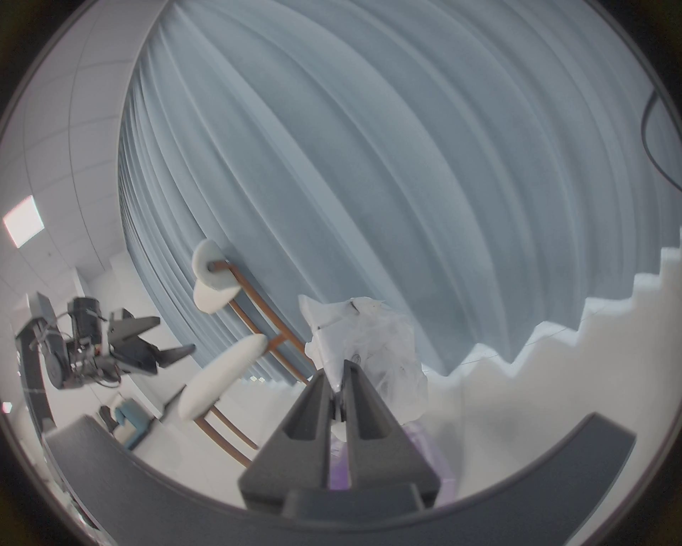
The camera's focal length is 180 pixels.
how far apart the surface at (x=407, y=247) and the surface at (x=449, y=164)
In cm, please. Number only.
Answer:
19.9
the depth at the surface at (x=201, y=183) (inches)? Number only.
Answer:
20.8
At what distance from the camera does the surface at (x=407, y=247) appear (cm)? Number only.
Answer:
40.5
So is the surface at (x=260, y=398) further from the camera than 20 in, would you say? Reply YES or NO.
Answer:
YES
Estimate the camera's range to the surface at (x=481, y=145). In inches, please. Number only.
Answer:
10.7
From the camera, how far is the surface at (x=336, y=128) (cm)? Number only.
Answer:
34.7
